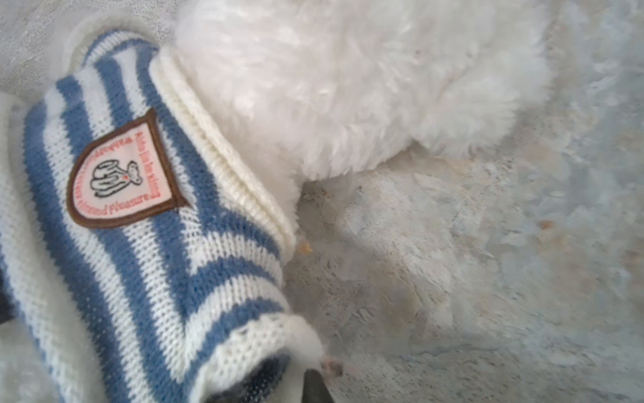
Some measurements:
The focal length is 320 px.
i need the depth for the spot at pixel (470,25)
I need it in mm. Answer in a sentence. The camera sees the spot at pixel (470,25) at a depth of 121 millimeters.
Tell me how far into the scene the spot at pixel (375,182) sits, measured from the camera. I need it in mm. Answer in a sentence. The distance between the lens and the spot at pixel (375,182) is 168 millimeters.
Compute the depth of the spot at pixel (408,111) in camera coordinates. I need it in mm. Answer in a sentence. The z-distance from the camera to the spot at pixel (408,111) is 129 millimeters.
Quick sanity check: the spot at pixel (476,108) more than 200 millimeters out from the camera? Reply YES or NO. NO
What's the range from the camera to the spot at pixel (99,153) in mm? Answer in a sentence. Seen from the camera, the spot at pixel (99,153) lies at a depth of 99 millimeters.
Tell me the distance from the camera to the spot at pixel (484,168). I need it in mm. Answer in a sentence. The distance between the lens and the spot at pixel (484,168) is 163 millimeters.
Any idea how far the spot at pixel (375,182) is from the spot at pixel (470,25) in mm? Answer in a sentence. The direct distance between the spot at pixel (375,182) and the spot at pixel (470,25) works out to 71 millimeters.
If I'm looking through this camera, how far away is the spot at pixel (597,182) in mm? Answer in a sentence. The spot at pixel (597,182) is at a depth of 154 millimeters.
